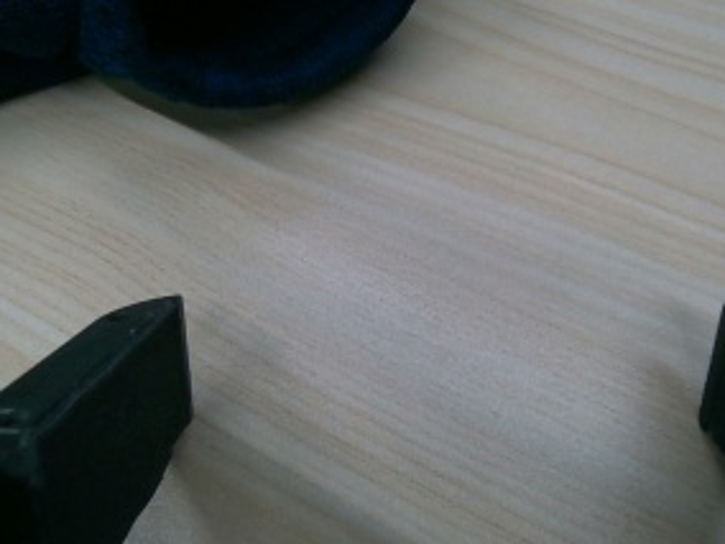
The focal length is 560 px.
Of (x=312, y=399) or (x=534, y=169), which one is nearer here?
(x=312, y=399)

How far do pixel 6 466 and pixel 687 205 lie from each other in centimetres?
12.6

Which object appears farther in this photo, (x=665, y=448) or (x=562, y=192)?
(x=562, y=192)

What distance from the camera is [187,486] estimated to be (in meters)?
0.10

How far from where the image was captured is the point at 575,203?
0.12 meters

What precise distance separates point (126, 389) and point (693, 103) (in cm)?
13.7

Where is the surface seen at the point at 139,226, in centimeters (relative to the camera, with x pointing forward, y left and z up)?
(12.0, 4.7, 1.0)

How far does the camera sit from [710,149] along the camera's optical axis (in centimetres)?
12.3

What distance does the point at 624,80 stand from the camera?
5.30 inches

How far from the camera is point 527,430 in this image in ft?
0.32

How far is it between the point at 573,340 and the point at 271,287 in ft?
0.20

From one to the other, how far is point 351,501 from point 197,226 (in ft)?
0.21

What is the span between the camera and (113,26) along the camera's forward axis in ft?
0.39

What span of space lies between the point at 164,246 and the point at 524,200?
7.7 centimetres

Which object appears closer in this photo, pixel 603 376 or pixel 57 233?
pixel 603 376

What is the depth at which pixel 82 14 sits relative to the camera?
0.408ft

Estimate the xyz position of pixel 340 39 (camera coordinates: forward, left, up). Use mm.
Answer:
(132, 5, 55)

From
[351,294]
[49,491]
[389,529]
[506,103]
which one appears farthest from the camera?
[506,103]

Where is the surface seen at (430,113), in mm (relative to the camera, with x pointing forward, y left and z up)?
(132, -16, 38)

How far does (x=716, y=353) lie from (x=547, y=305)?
33 mm

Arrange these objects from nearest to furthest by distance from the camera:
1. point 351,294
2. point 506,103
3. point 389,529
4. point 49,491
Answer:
point 49,491, point 389,529, point 351,294, point 506,103

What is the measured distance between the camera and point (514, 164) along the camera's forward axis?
124 millimetres

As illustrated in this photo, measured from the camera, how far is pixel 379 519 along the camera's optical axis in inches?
3.58
